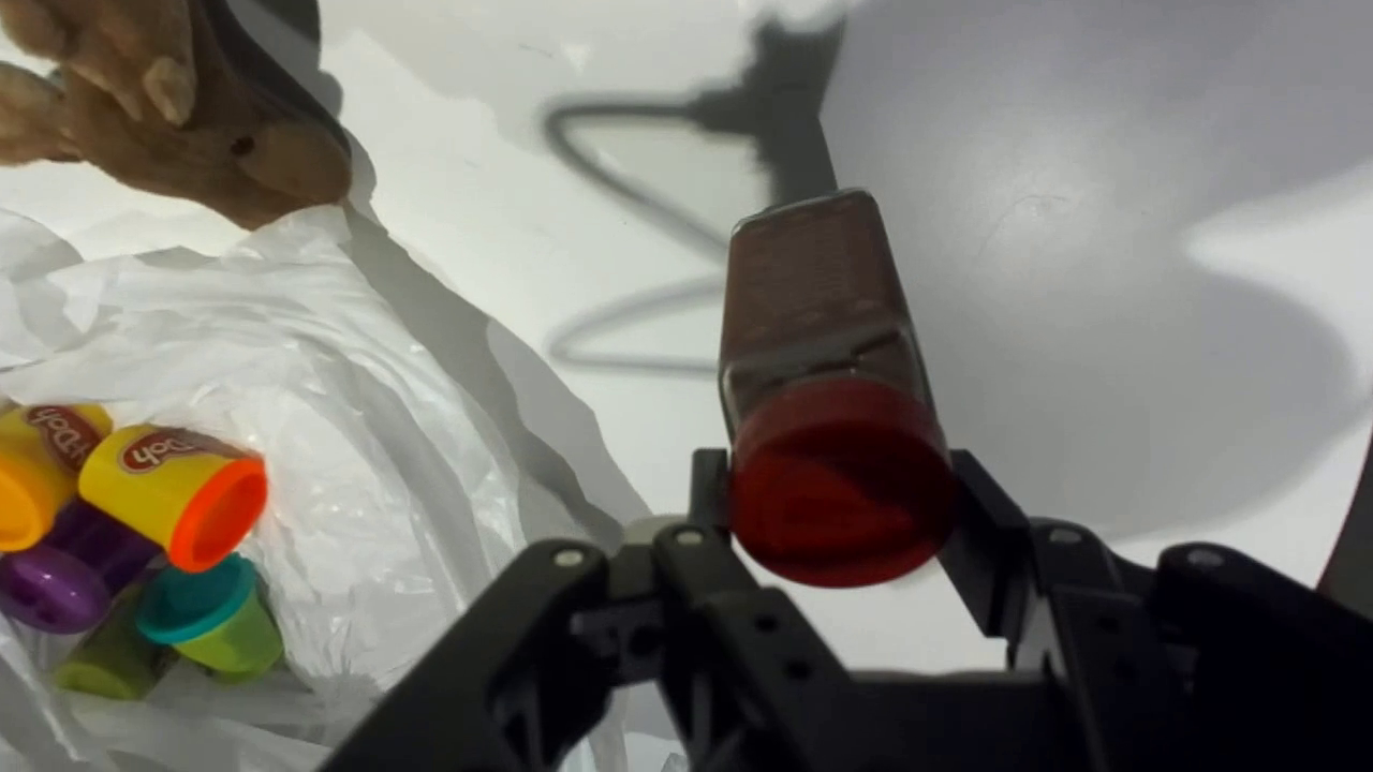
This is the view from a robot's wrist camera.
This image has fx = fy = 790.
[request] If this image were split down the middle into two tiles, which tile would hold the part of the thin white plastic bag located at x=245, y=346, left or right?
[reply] Left.
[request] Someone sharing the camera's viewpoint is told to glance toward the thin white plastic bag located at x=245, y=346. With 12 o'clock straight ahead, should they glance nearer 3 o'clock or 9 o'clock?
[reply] 9 o'clock.
